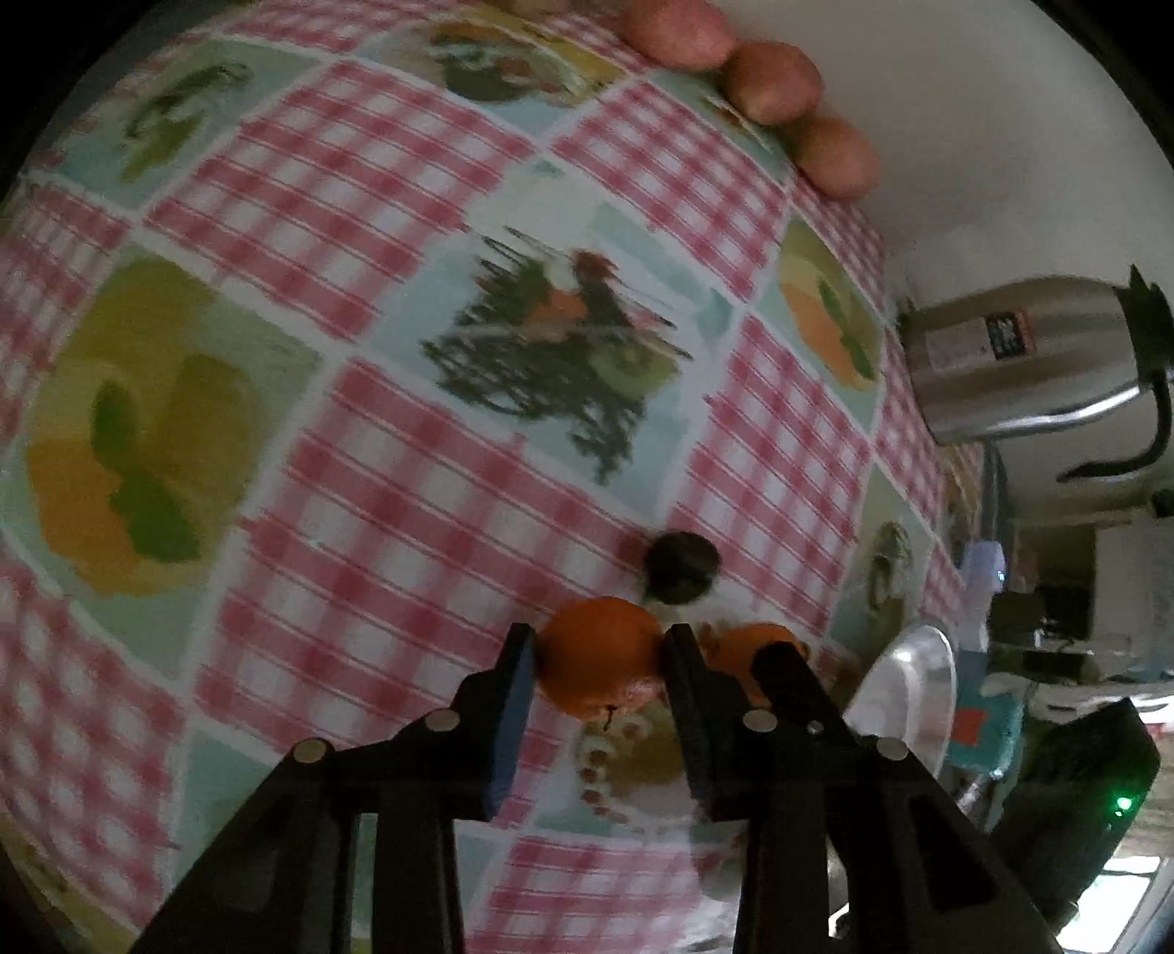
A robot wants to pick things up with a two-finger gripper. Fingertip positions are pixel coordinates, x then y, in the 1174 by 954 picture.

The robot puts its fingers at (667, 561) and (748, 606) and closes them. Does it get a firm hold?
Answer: No

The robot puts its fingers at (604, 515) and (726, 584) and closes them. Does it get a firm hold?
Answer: Yes

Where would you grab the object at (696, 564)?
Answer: [[583, 558], [736, 569]]

